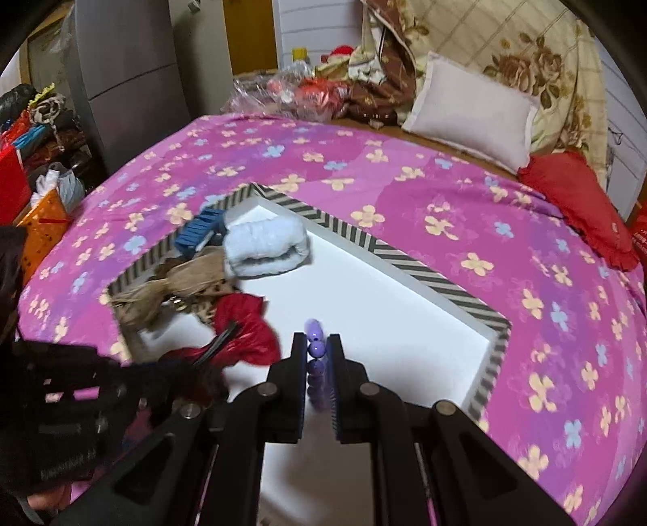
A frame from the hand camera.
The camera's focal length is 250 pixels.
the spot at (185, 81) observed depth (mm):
1137
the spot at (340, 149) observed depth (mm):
447
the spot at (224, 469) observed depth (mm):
44
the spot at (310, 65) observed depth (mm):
692
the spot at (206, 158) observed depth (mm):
469
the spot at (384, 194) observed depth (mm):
311
